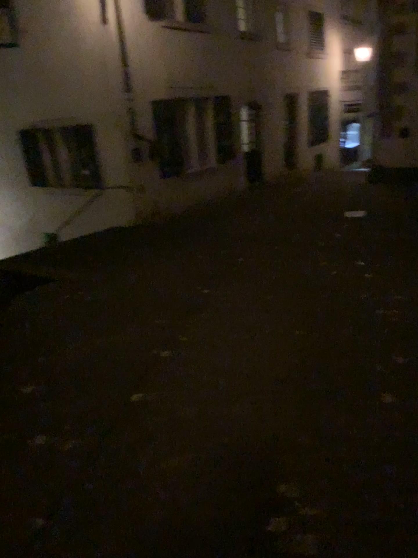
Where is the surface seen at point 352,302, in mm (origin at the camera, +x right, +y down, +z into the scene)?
(1450, 301, 4625)

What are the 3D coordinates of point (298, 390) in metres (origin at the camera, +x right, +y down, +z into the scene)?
(0.61, 0.79, 3.10)

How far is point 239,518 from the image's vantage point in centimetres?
202

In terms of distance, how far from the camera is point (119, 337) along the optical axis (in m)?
4.43

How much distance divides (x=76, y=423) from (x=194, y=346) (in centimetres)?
137

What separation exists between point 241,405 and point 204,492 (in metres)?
0.84

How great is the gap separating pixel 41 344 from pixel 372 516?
3.31 meters

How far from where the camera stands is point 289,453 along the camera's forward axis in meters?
2.43

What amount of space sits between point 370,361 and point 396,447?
1.04 m

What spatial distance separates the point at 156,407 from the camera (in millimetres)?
3094

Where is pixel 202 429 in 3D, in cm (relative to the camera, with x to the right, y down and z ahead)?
(-3, 94, 277)

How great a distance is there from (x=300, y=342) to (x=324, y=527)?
203cm

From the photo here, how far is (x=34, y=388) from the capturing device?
348 cm

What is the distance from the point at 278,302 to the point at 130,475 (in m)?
2.87

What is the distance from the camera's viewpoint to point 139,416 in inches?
118

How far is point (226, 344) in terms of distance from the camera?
159 inches

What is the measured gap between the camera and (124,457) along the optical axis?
257 centimetres

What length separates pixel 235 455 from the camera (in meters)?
2.47
